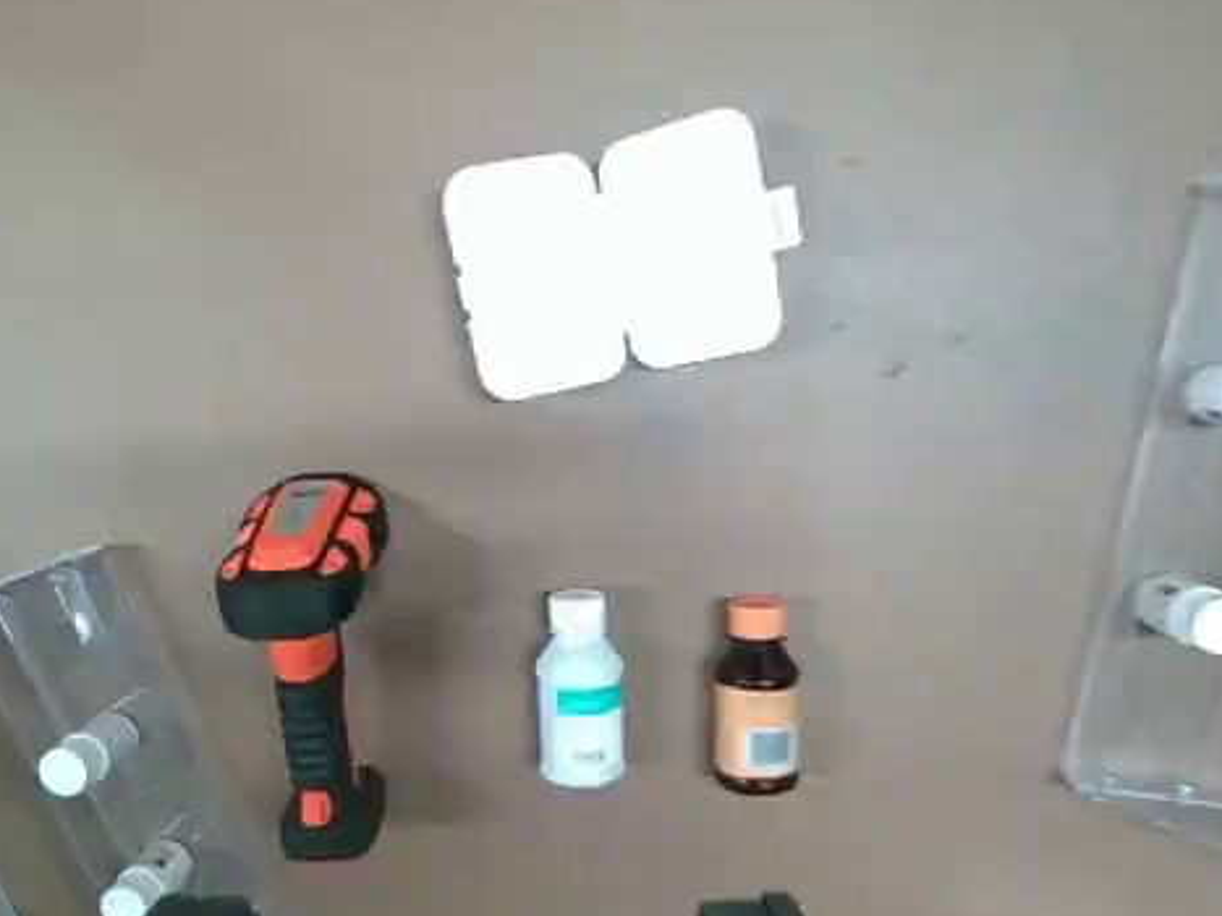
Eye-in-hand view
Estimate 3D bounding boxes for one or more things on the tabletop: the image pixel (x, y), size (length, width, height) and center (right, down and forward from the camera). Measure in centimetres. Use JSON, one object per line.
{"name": "orange black power drill", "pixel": [302, 558], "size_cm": [18.5, 6.5, 10.6], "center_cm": [-14.2, 10.3, 49.7]}
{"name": "brown medicine bottle", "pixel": [754, 676], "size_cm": [9.7, 4.0, 4.2], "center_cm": [7.5, 12.1, 52.7]}

